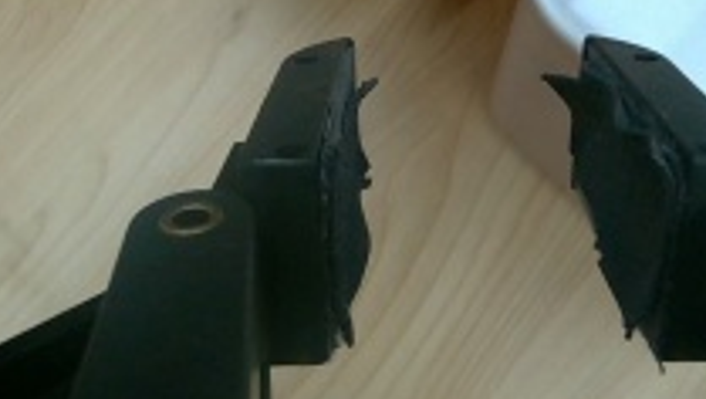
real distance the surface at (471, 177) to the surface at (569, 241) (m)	0.047
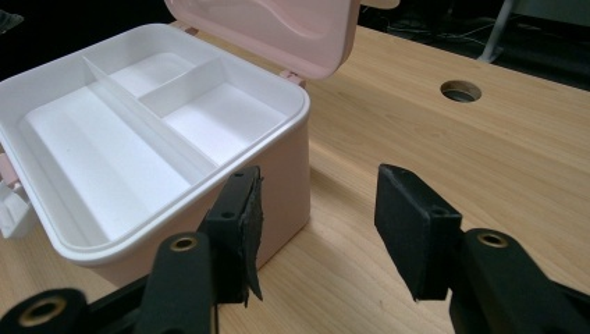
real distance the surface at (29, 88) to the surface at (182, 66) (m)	0.123
